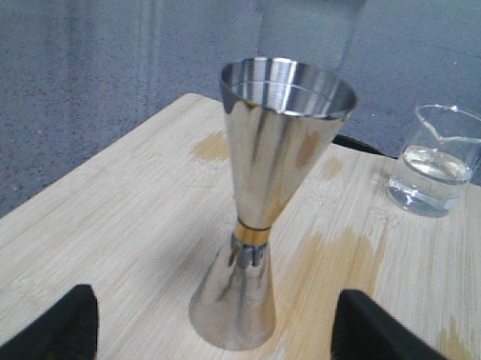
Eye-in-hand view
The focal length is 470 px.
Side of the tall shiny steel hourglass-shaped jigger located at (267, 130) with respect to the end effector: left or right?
right
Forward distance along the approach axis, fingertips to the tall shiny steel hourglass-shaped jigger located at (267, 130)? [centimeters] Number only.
4.8
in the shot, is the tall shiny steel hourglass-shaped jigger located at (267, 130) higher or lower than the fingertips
higher
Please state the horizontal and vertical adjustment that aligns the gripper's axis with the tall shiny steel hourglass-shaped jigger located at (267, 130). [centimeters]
right: 1.6 / up: 3.6
